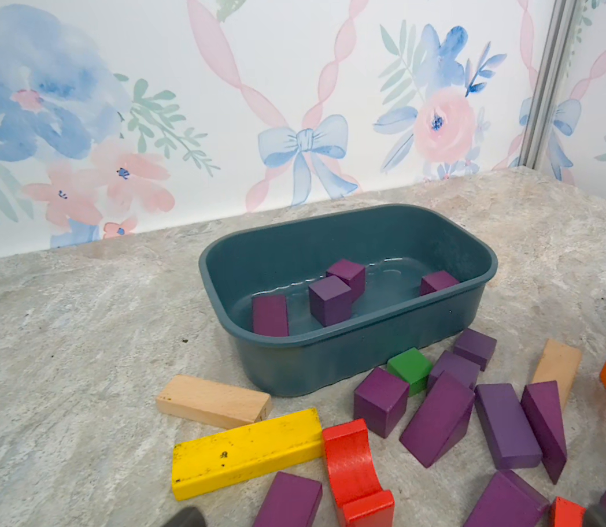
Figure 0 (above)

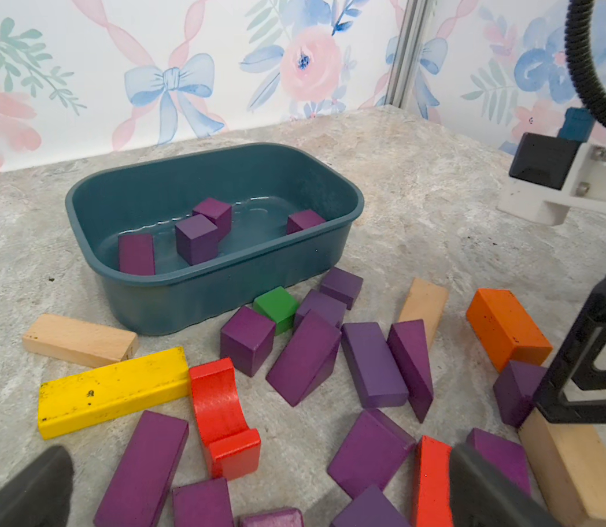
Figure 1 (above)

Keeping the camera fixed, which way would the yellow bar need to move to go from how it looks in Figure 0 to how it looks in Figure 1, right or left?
left
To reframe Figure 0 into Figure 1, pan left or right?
right
